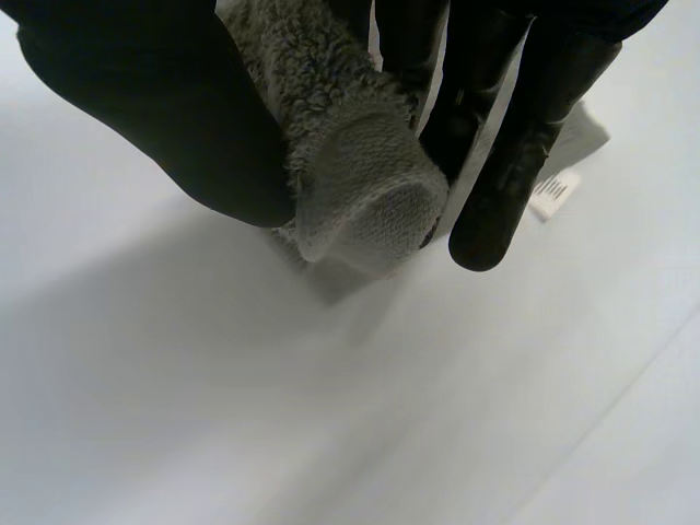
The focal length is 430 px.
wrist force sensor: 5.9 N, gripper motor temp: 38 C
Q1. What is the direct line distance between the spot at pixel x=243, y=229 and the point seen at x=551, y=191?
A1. Roughly 21.8 centimetres.

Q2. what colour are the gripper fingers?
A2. Black

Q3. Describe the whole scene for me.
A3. A black gripper hand is holding a bunched-up grey fabric item, part terry-like and part smoother knit, over a plain white surface. A small white tag with dark marks sticks out to the right of the fingers. Soft shadows fall across the surface and a thin seam line runs along the lower right.

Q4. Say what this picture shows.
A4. A close-up of black robotic fingers gripping a piece of grey textured cloth above a white surface.

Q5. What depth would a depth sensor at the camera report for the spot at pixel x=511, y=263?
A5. Roughly 28.8 centimetres.

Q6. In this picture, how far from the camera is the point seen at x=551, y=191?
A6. Roughly 30.9 centimetres.

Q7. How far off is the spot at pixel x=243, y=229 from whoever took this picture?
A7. Roughly 26.9 centimetres.

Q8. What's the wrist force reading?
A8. The wrist force sensor reads 5.9 N.

